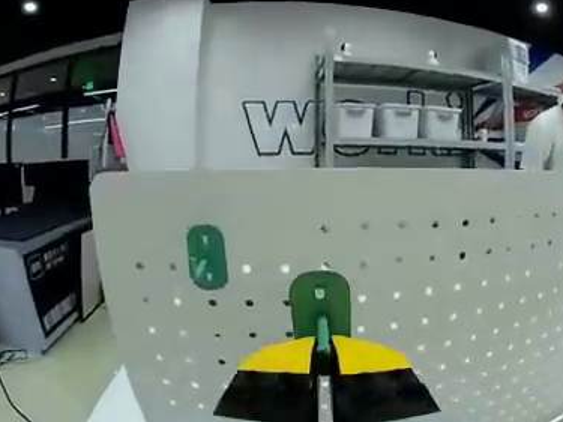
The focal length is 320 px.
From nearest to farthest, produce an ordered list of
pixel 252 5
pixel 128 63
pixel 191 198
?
pixel 191 198 < pixel 128 63 < pixel 252 5

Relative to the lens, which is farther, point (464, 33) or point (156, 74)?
point (464, 33)

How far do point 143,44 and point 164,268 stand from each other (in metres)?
2.626

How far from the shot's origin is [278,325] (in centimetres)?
21.4

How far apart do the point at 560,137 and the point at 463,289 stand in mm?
1276

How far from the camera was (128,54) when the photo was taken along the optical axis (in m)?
2.177

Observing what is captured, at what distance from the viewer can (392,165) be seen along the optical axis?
260.6cm

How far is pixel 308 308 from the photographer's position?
0.126 meters

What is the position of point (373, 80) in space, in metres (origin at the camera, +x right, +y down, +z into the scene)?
(0.732, -1.062, 2.350)

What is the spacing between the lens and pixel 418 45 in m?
2.463

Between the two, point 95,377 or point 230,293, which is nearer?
point 230,293

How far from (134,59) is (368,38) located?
6.677ft

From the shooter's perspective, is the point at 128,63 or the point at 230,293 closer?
the point at 230,293

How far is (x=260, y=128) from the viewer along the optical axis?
8.388 ft

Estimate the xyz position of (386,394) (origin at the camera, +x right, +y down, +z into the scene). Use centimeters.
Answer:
(2.5, 4.6, 6.7)

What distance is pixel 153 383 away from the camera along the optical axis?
226 millimetres

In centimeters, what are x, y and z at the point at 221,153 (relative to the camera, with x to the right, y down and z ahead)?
(-50.5, -46.7, 258.3)

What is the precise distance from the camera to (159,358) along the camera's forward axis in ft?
0.726

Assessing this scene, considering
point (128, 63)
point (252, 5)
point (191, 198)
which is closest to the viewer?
point (191, 198)

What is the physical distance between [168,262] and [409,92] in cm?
282.4

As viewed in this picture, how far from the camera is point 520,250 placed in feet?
0.675

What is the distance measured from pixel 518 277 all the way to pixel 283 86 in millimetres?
2551

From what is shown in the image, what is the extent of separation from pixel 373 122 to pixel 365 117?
109mm
